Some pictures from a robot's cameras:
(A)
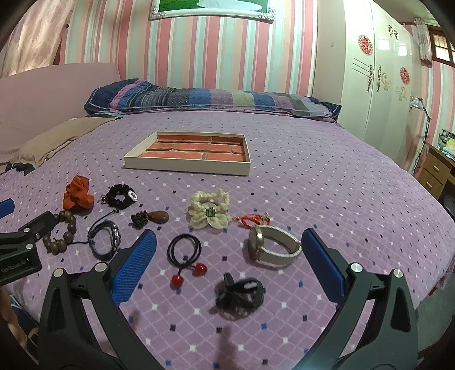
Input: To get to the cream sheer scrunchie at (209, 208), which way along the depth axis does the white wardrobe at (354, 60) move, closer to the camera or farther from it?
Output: closer
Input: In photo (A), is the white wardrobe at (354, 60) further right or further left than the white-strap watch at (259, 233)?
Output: right
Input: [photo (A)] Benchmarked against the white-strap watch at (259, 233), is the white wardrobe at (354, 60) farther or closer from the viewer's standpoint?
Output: farther
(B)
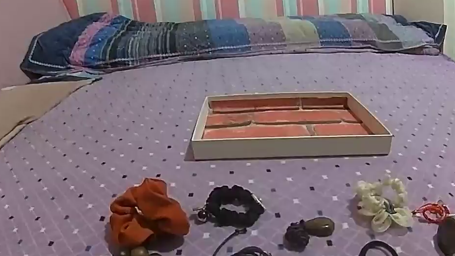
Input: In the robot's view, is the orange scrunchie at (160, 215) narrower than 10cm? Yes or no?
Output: yes
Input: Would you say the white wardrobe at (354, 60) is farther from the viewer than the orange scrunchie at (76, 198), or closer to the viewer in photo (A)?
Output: farther
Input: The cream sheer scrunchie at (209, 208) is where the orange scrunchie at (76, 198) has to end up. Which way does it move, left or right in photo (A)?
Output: right
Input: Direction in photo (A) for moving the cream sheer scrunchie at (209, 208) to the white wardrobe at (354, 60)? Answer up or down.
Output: up
